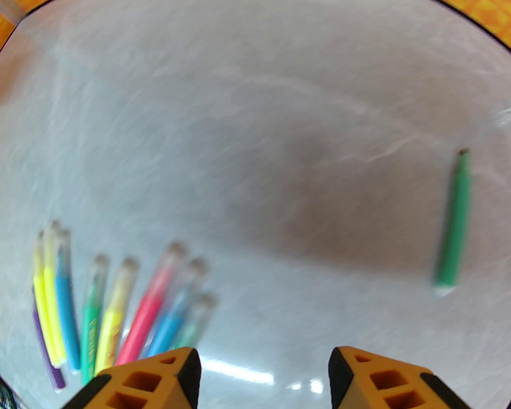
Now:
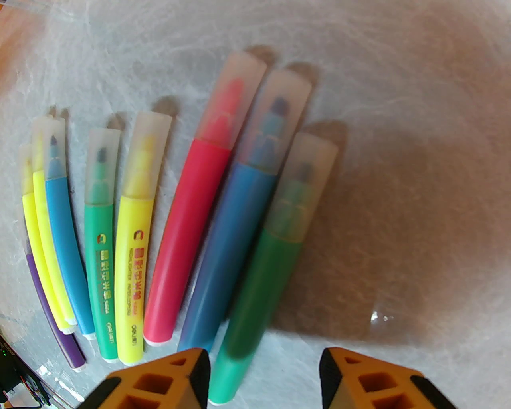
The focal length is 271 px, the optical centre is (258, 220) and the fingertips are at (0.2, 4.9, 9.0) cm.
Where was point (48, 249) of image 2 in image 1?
[53, 317]
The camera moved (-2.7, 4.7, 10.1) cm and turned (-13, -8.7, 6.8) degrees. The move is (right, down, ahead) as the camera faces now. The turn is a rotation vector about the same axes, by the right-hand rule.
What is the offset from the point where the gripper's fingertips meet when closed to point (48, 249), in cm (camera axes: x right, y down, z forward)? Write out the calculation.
In image 1: (53, 317)
Lens distortion: too large to triangulate
Depth ≈ 12.0 cm
Right of the camera ≈ -12.6 cm
Down from the camera ≈ 1.7 cm
From the fingertips = (right, down, depth) - fingertips = (-12.6, 1.7, 12.0) - (0.2, 4.9, 9.0) = (-12.8, -3.2, 3.0) cm
Would closing now pinch that exact spot? no
